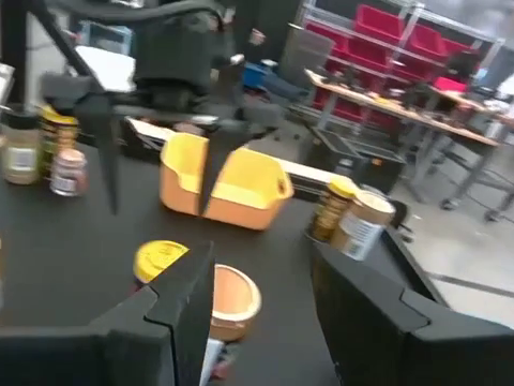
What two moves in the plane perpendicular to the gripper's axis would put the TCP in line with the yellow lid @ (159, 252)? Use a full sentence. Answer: It's 7.0 cm to the left and 9.5 cm down in the gripper's frame.
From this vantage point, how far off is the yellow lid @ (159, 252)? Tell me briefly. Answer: Close to 29.6 cm.
